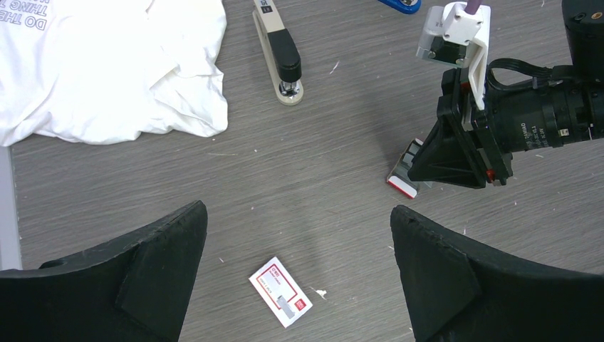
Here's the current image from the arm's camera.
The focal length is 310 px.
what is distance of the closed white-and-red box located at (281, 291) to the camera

Around 13.4 inches.

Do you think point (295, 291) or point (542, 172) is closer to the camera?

Point (295, 291).

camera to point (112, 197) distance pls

Around 14.6 inches.

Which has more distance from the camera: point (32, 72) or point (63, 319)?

Point (32, 72).

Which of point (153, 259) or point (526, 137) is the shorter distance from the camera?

Point (153, 259).

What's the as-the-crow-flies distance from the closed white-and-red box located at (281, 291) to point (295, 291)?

Around 0.6 inches.

